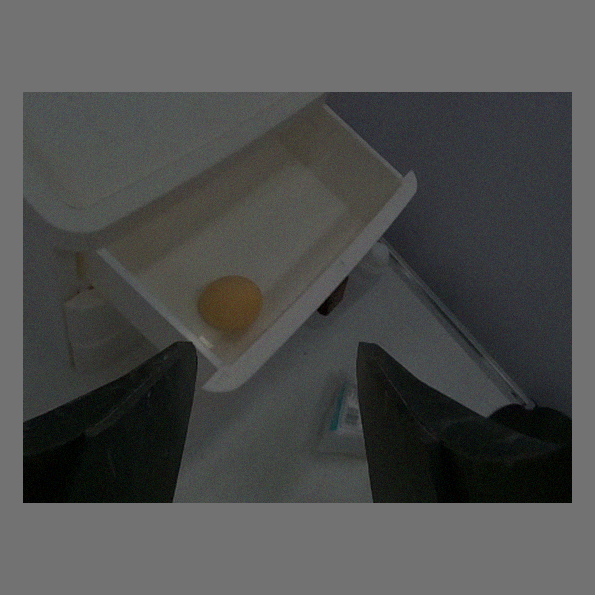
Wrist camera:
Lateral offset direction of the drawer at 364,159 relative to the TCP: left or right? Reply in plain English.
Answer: In this image, the drawer at 364,159 sits on the gripper's right.
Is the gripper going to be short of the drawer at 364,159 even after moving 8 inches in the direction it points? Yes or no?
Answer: Yes.
